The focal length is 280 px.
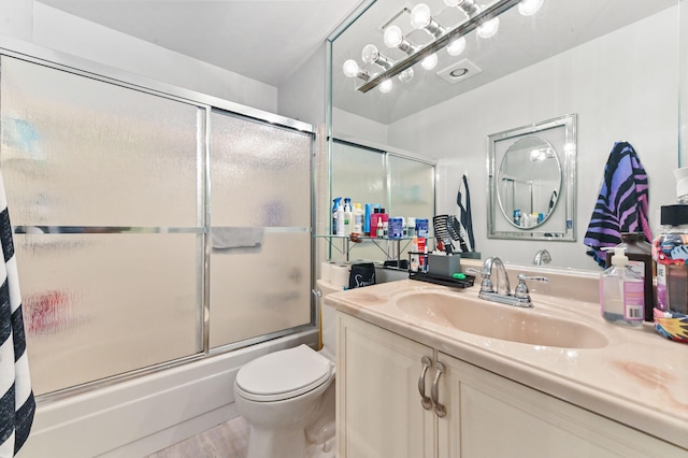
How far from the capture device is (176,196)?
5.05 ft

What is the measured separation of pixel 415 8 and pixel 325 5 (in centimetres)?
56

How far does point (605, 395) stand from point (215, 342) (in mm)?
1751

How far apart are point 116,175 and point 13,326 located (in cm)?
96

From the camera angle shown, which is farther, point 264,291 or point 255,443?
point 264,291

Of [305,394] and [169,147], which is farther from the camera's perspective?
[169,147]

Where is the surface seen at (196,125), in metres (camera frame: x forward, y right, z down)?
(1.60, -0.85, -0.60)

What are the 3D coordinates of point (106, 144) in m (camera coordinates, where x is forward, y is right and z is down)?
(1.35, -1.16, -0.41)

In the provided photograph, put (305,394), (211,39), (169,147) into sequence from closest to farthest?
1. (305,394)
2. (169,147)
3. (211,39)

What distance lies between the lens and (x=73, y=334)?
4.21 ft

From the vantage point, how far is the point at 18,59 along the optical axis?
116 centimetres

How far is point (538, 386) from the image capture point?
488 millimetres

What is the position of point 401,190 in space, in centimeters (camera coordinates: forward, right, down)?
(150, 31, -21)

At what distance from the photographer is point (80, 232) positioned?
130 cm

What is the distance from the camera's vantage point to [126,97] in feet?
4.58

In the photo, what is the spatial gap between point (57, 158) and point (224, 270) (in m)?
0.91

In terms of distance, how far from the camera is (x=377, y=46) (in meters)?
1.58

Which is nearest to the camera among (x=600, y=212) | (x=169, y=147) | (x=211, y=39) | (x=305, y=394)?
(x=600, y=212)

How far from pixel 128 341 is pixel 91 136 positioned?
1.02 meters

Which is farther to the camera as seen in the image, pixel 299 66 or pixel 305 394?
pixel 299 66

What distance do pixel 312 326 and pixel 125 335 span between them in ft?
3.67

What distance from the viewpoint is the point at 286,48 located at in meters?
1.90

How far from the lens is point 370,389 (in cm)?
82
